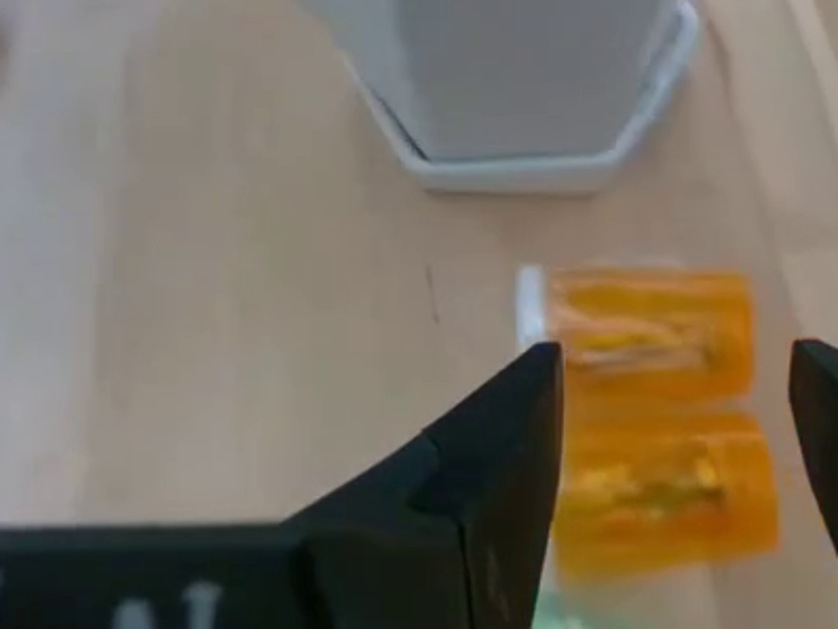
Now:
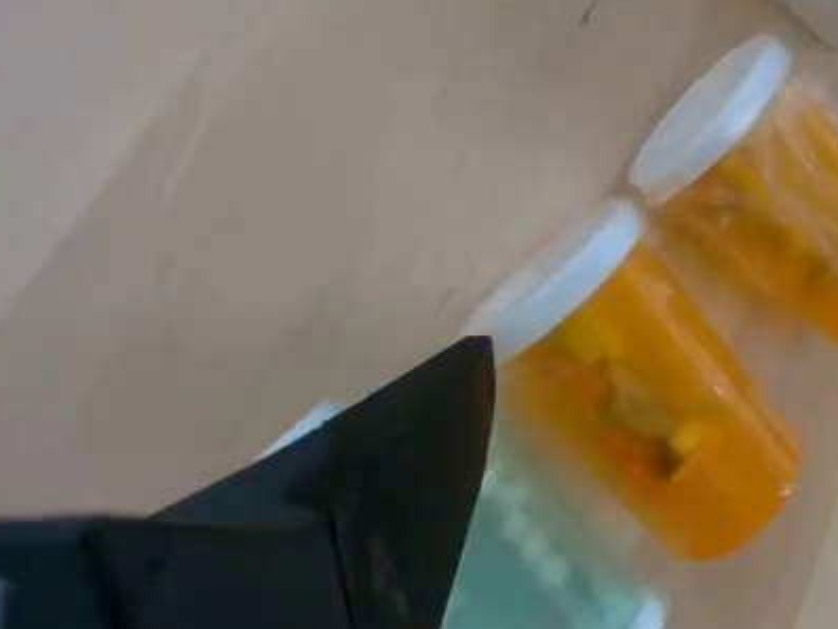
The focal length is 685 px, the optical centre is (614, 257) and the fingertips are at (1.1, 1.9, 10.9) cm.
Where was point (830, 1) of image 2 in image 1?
[566, 176]
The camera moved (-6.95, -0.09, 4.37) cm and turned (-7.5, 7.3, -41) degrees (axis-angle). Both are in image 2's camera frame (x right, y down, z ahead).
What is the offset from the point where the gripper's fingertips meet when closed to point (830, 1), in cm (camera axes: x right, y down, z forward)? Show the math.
Match in image 1: (566, 176)
Lens distortion: small
Without the rotation = (566, 176) rotated by (7.5, -7.3, 41) degrees = (582, 46)
Parallax in x = 582 - 830 = -248 px
Pixels from centre = 582 - 614 = -32 px
Depth = (focal length * move right - pixels from centre * move ahead) / parallax = (685 * (-6.95) - (-32) * 4.37) / (-248) = (-4760.75 - (-139.84)) / (-248) = -4620.91 / (-248) = 18.6 cm
Right of the camera = (x - centre x) * depth / focal length = (830 - 614) * 18.6 / 685 = 5.9 cm
Down from the camera = (y - centre y) * depth / focal length = (1 - 257) * 18.6 / 685 = -7.0 cm
From the fingertips = (right, down, depth) - fingertips = (5.9, -7.0, 18.6) - (1.1, 1.9, 10.9) = (4.8, -8.9, 7.7) cm
If I closed now, would that point be between the fingertips? no
